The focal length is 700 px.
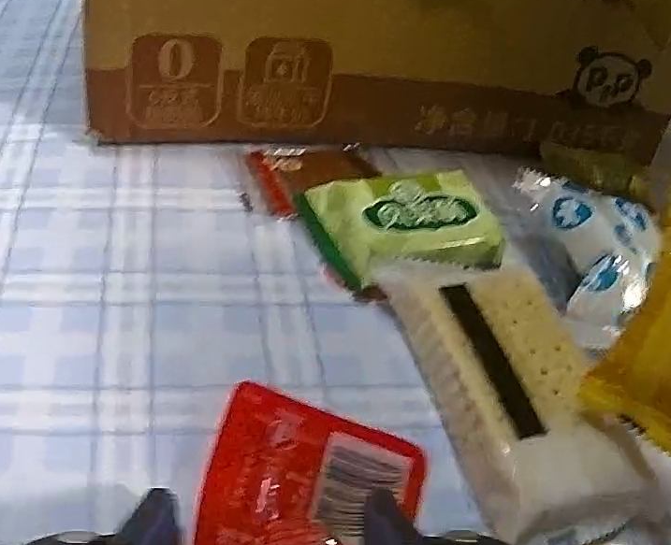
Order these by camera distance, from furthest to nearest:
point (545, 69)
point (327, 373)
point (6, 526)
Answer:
point (545, 69) > point (327, 373) > point (6, 526)

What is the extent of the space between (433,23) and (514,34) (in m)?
0.039

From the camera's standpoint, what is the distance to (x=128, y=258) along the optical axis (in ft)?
0.776

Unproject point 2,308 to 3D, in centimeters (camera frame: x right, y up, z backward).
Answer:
(-10.8, -1.0, -20.9)

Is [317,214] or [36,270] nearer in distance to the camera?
[36,270]

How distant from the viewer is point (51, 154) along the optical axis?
0.276 meters

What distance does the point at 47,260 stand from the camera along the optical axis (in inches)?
9.00

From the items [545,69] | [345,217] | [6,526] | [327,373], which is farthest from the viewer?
[545,69]

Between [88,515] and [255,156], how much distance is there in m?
0.177

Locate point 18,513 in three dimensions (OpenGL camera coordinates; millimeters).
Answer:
(-81, -61, -158)

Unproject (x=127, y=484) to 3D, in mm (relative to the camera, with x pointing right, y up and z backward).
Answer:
(-54, -56, -172)

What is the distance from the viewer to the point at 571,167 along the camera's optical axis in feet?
1.067

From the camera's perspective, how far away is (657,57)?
12.40 inches

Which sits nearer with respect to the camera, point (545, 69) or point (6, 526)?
point (6, 526)

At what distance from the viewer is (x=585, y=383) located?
7.30 inches

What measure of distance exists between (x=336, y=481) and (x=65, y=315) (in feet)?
0.354

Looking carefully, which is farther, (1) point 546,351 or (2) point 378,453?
(1) point 546,351

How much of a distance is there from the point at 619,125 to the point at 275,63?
0.184 meters

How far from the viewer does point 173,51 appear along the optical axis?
0.259m

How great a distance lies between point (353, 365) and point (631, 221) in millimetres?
126

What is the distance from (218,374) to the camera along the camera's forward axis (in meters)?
0.206

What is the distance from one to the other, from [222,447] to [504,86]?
0.222m

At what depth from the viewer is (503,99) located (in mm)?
312
